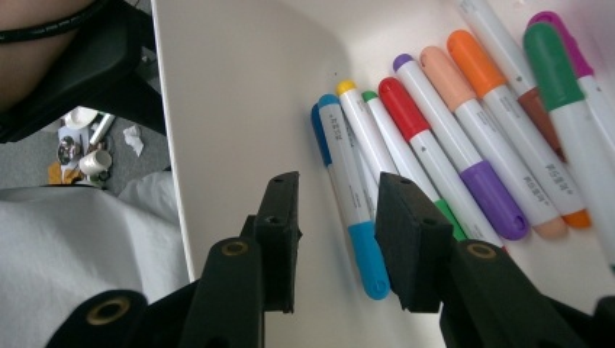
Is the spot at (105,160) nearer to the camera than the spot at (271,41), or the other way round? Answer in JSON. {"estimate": "spot at (271,41)"}
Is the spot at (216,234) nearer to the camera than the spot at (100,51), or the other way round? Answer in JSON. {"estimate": "spot at (216,234)"}
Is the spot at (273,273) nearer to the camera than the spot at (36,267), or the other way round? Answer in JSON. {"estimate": "spot at (273,273)"}
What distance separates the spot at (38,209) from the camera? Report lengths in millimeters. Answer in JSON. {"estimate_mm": 319}
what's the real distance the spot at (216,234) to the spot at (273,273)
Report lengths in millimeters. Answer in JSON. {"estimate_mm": 29}
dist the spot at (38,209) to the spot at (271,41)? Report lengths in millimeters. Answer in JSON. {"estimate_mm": 310}
